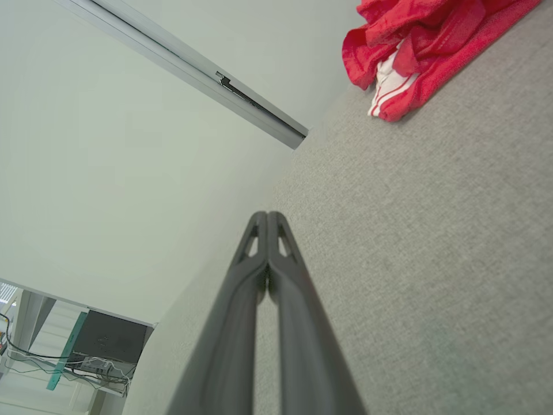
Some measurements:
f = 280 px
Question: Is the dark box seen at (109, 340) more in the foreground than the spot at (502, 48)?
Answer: no

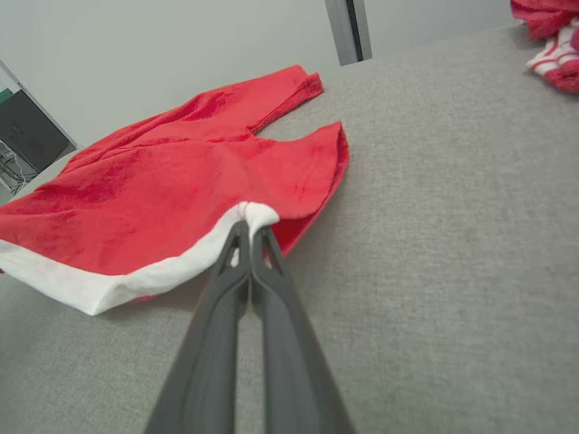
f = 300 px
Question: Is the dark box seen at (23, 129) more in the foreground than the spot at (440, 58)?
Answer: no

